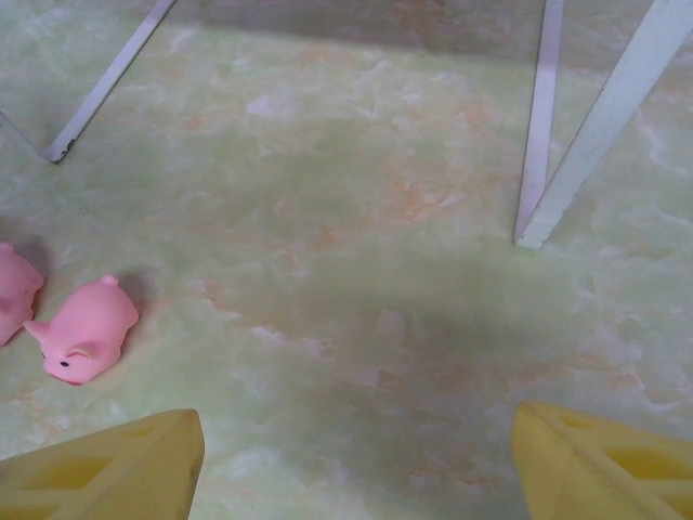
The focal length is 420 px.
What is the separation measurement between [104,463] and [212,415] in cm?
12.0

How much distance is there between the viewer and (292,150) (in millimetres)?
250

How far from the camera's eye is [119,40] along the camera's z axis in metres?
0.31

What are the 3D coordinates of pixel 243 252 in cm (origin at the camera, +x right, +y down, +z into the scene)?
(-5.6, -0.4, 22.1)

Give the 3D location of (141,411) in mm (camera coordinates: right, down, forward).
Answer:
(-94, 67, 188)

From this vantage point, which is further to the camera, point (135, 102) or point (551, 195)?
point (135, 102)

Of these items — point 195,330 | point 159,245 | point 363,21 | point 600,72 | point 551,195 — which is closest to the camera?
point 551,195

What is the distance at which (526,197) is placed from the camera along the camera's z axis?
222 millimetres

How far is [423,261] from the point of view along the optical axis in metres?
0.21

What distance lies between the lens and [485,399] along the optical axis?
18.0cm

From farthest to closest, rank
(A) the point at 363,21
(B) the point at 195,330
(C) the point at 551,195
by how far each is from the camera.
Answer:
1. (A) the point at 363,21
2. (B) the point at 195,330
3. (C) the point at 551,195

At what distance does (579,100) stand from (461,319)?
0.530 feet

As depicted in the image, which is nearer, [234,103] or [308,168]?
[308,168]

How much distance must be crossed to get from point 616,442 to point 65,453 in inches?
3.70

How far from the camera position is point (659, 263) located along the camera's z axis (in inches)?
7.98

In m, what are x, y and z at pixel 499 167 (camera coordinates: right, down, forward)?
(0.084, -0.052, 0.234)

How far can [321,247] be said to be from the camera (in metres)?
0.22

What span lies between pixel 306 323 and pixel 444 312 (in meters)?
0.07

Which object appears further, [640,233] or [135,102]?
[135,102]

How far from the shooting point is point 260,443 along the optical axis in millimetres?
179

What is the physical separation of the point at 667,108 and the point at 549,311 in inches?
6.09

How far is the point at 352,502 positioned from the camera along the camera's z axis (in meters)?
0.17

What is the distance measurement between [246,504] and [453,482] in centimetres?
8.4
